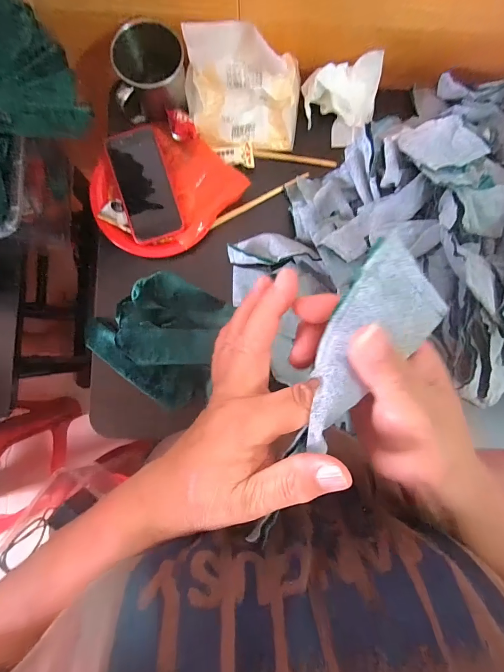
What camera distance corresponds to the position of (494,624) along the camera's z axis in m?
0.160

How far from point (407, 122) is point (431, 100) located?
0.152 ft

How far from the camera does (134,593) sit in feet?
0.548

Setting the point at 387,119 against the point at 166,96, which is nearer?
the point at 166,96

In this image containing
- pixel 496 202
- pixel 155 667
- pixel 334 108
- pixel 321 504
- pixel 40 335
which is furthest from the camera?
pixel 40 335

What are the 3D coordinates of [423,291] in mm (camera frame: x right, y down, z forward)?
(88, -23, 174)

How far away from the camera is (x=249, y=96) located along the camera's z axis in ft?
1.350

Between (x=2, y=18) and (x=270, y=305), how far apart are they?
1.042 feet

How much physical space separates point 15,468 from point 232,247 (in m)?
1.171

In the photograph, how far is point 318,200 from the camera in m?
0.438

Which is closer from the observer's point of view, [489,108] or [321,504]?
[321,504]

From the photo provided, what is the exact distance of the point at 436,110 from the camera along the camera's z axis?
464 mm

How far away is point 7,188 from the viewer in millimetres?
311

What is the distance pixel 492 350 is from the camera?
380 mm

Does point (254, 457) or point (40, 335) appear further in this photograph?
point (40, 335)

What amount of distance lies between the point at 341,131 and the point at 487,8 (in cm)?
20.7

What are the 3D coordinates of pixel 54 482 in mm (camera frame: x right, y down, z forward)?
(-393, 291, 678)

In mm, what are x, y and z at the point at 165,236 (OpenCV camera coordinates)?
(-116, -132, 455)

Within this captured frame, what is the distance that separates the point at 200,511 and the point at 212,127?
1.475 feet

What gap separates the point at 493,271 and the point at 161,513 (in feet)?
1.243

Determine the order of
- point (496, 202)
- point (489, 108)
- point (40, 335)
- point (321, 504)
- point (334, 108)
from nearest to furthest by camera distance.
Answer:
point (321, 504) → point (496, 202) → point (489, 108) → point (334, 108) → point (40, 335)

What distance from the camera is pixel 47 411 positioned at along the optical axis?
100.4 centimetres

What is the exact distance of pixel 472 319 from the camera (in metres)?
0.372
